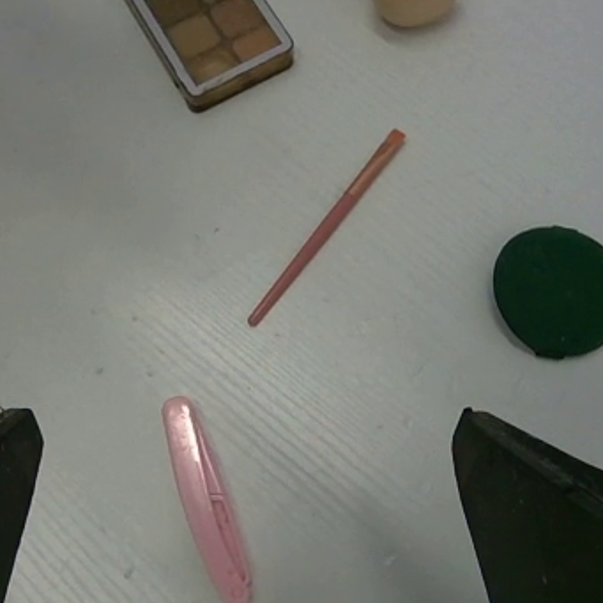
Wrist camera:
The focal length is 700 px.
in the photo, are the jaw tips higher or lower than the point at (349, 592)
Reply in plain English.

The jaw tips are higher in the photo.

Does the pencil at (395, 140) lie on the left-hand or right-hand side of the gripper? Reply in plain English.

To center on the pencil at (395, 140), the arm must translate right.

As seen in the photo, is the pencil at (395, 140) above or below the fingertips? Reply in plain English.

The pencil at (395, 140) appears above the fingertips in the photo.

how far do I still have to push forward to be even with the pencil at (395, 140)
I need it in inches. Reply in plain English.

Depth-wise, along the approach, the pencil at (395, 140) lies in front of the fingers by 6.6 in.

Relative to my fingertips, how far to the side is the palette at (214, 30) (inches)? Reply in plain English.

To be in line with the palette at (214, 30), the fingertips should slide 0.5 in to the left.

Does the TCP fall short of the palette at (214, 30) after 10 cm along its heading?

yes

